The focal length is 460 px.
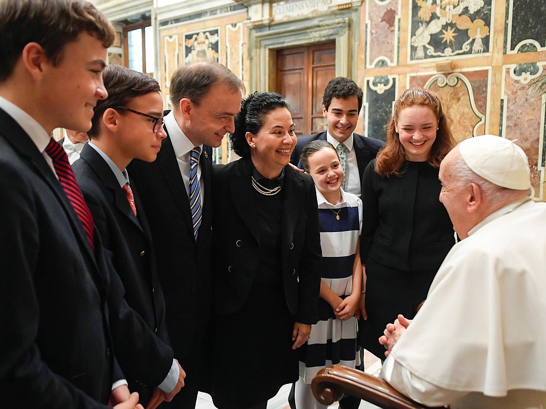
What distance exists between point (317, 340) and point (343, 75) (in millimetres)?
5686

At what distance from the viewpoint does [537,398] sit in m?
1.49

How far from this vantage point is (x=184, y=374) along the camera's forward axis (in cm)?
170

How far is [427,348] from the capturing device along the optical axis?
1527 millimetres

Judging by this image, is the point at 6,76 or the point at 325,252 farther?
the point at 325,252

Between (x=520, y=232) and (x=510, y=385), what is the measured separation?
19.0 inches

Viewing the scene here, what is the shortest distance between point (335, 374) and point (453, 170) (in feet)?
2.86

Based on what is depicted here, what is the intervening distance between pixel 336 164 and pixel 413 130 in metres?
0.47

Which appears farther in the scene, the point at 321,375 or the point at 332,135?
the point at 332,135

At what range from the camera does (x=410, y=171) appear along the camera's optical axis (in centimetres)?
258

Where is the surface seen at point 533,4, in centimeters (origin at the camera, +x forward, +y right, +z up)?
(582, 323, 249)

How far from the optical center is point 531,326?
1.45 metres

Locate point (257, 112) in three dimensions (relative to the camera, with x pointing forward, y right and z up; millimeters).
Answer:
(2298, -75, 456)

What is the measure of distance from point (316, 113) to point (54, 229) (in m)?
7.59

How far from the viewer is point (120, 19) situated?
10.6m

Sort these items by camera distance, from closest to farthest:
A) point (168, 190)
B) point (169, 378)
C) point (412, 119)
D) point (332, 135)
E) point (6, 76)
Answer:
point (6, 76), point (169, 378), point (168, 190), point (412, 119), point (332, 135)

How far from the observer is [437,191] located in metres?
2.50

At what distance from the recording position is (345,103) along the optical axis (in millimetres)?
3363

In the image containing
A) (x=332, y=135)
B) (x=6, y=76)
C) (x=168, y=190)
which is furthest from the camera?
(x=332, y=135)

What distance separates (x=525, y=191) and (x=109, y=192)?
4.79 ft

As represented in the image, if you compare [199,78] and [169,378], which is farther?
[199,78]

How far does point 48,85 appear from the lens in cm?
107

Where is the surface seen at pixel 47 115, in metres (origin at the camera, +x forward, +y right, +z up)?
(1.10, -0.54, 0.21)
